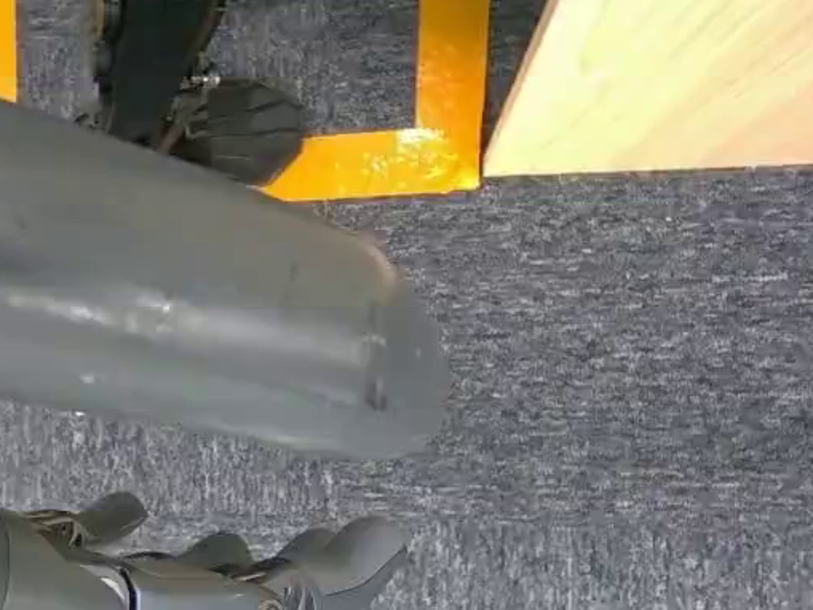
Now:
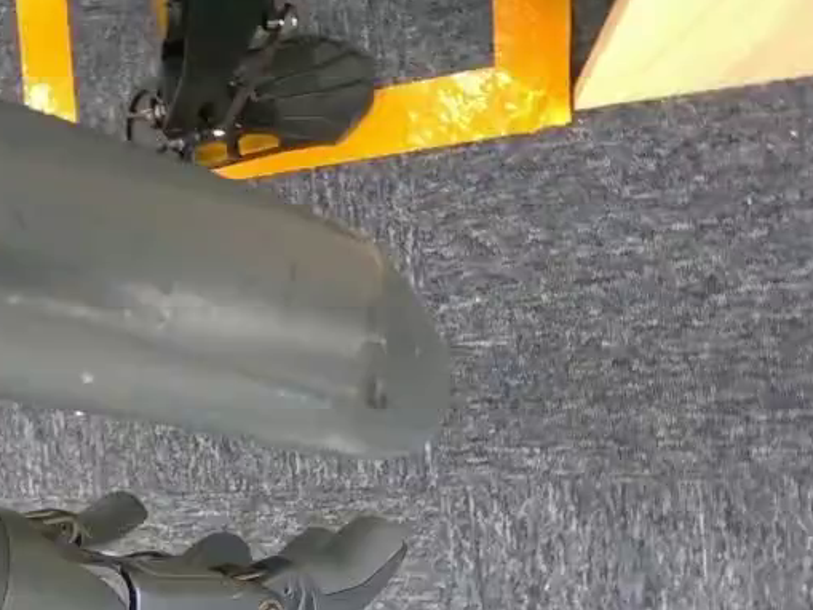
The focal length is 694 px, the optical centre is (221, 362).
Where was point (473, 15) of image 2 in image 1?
[398, 78]
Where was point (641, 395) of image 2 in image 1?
[524, 445]
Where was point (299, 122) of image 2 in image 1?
[231, 161]
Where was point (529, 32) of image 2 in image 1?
[447, 101]
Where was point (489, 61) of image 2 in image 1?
[410, 123]
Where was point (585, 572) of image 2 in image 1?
[464, 606]
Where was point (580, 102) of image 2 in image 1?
[487, 170]
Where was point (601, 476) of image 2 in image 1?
[484, 518]
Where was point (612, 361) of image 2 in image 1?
[501, 412]
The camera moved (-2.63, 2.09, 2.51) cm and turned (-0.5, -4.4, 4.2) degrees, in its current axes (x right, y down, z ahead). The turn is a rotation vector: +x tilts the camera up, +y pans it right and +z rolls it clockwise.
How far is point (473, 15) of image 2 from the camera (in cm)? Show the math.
Match in image 1: (398, 78)
Lens distortion: small
Corrected for the turn = (398, 78) rotated by (0.5, 4.4, -4.2) degrees = (434, 50)
Parallax in x = 434 − 473 = -39 px
Pixels from centre = 434 − 221 = 213 px
Depth = (focal length × move right − pixels from centre × move ahead) ÷ parallax = (694 × (-2.63) − 213 × 2.51) ÷ (-39) = (-1825.22 − 534.63) ÷ (-39) = -2359.85 ÷ (-39) = 60.5 cm
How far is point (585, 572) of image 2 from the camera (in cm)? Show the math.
Match in image 1: (464, 606)
Lens distortion: small
Corrected for the turn = (464, 606) rotated by (0.5, 4.4, -4.2) degrees = (542, 586)
Parallax in x = 542 − 585 = -43 px
Pixels from centre = 542 − 221 = 321 px
Depth = (focal length × move right − pixels from centre × move ahead) ÷ parallax = (694 × (-2.63) − 321 × 2.51) ÷ (-43) = (-1825.22 − 805.71) ÷ (-43) = -2630.93 ÷ (-43) = 61.2 cm
